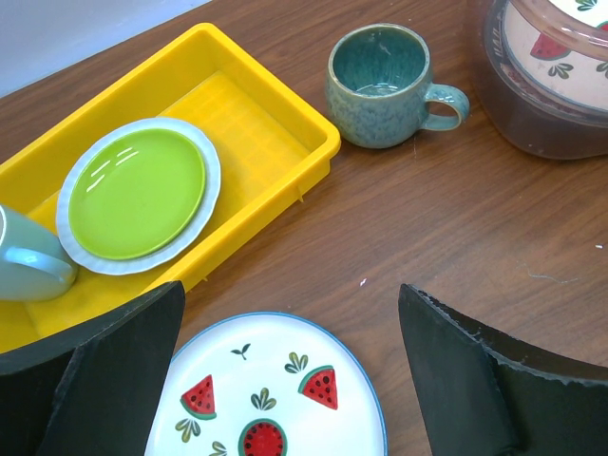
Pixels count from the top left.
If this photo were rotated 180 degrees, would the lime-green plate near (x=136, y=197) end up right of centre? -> yes
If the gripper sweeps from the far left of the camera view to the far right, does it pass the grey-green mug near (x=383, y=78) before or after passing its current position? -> after
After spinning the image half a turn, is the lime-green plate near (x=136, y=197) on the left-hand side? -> no
